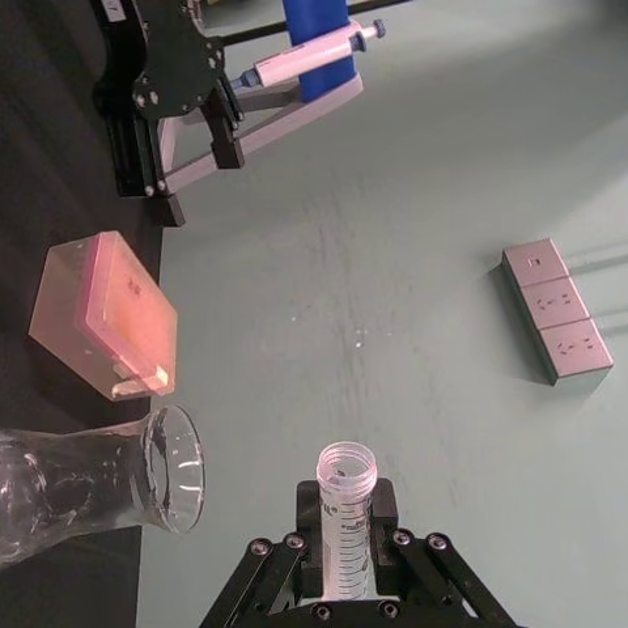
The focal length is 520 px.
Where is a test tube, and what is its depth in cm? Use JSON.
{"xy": [344, 516], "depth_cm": 14.6}
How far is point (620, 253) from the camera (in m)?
0.88
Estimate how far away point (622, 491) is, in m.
0.69
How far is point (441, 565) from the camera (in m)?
0.13
